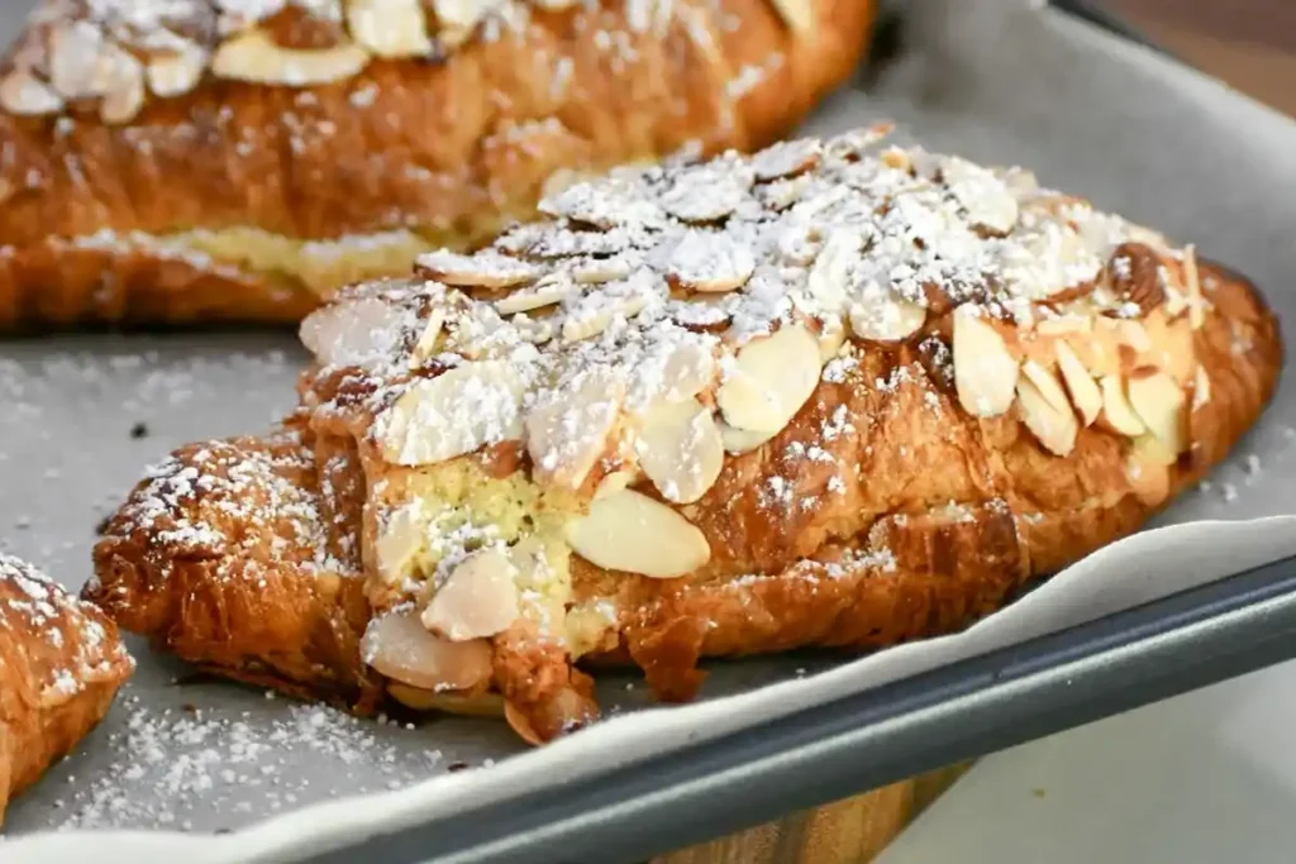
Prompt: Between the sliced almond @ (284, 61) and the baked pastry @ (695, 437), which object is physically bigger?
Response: the baked pastry

